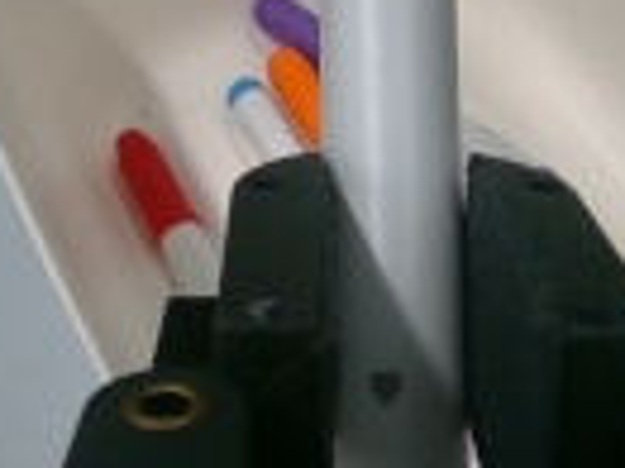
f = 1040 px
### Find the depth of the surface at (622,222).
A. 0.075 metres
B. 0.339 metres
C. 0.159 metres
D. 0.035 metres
B. 0.339 metres

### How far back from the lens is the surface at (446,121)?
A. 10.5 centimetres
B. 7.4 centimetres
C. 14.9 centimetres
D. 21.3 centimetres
A. 10.5 centimetres

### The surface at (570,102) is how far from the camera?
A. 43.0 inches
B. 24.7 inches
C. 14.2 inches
C. 14.2 inches

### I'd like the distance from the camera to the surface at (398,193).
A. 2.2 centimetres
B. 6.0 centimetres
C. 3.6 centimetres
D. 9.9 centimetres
D. 9.9 centimetres

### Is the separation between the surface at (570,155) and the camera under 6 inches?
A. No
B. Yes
A. No

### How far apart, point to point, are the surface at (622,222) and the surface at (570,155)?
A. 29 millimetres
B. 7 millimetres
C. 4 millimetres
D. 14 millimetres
A. 29 millimetres

